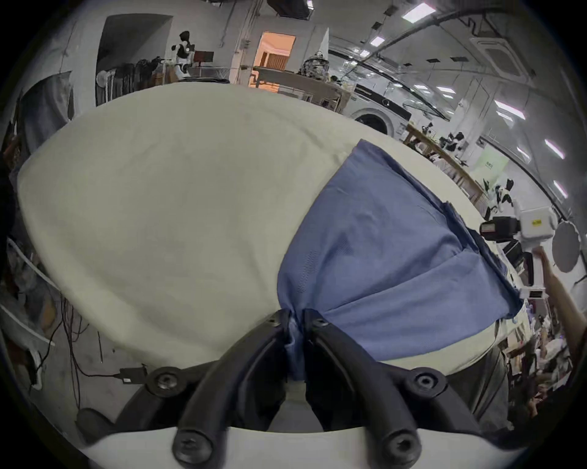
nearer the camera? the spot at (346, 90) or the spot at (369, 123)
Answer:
The spot at (346, 90).
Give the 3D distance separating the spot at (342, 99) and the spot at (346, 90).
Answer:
About 97 millimeters.
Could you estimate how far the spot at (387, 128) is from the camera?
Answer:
About 1252 millimeters.
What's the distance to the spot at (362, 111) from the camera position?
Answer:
About 1190 millimeters.
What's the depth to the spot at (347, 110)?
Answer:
About 1212 millimeters.
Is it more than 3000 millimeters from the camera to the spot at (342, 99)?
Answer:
No.
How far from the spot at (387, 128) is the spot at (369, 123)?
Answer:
About 177 millimeters.
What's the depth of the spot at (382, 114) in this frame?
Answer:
About 1155 millimeters.
